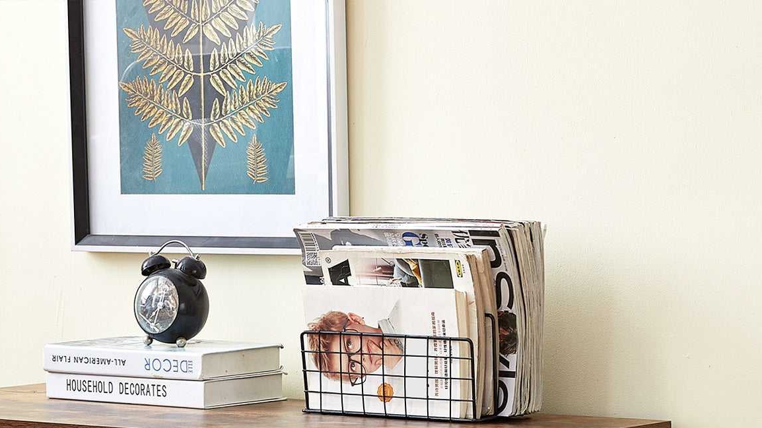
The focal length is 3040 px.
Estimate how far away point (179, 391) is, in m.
4.062
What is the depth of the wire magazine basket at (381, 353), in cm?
374.9
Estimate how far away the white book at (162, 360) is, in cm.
406.2
